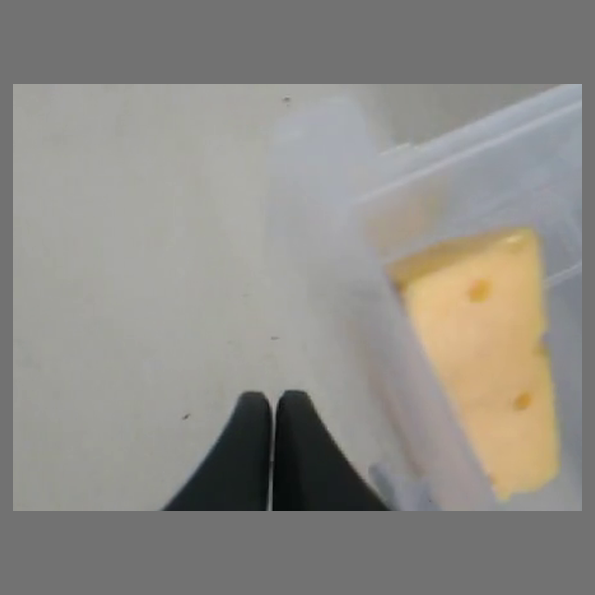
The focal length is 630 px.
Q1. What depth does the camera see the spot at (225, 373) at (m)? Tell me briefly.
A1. I'd estimate 0.279 meters.

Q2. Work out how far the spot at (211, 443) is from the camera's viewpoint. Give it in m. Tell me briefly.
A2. About 0.265 meters.

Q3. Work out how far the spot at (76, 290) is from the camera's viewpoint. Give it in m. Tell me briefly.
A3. I'd estimate 0.272 meters.

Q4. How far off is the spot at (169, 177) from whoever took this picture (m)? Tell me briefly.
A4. Depth: 0.308 meters.

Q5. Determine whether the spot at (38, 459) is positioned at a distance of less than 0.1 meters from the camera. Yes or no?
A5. no

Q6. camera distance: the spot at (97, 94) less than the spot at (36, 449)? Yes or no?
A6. no

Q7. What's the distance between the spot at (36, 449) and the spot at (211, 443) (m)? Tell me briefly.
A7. Straight line: 0.068 meters.

